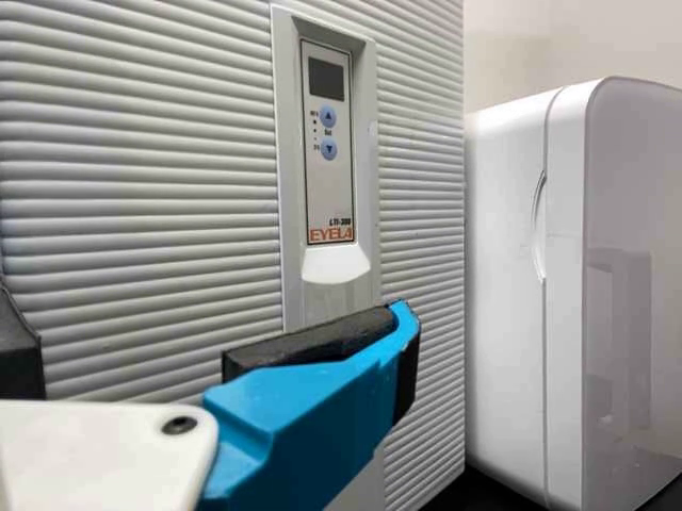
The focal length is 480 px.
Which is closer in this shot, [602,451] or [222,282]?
[222,282]

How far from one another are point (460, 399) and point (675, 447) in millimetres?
178

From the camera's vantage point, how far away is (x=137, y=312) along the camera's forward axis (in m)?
0.20

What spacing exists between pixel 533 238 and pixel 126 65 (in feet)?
0.89

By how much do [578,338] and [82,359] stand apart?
29.0 cm

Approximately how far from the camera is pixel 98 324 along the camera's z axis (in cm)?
19.2

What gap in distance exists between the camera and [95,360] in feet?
0.63

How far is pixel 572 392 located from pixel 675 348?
0.356 feet

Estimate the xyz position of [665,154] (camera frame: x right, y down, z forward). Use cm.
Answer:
(23.4, -6.9, 34.2)

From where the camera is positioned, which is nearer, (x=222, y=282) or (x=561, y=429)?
(x=222, y=282)

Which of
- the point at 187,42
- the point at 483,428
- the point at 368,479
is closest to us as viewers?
the point at 187,42

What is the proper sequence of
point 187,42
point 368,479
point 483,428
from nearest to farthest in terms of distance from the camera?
point 187,42
point 368,479
point 483,428

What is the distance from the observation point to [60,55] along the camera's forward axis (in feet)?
0.59

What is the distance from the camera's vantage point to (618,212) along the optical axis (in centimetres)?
32.0

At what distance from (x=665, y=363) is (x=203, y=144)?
0.37 meters

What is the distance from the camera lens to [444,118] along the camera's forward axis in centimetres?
34.0

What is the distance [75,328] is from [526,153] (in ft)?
0.96

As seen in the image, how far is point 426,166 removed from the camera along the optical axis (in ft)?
1.08

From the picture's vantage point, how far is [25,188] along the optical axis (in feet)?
0.57

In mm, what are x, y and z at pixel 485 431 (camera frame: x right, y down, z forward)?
(121, 146, 392)

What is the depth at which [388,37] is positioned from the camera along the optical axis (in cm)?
29.3

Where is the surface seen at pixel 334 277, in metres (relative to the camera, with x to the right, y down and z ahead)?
(-0.001, 0.014, 0.271)
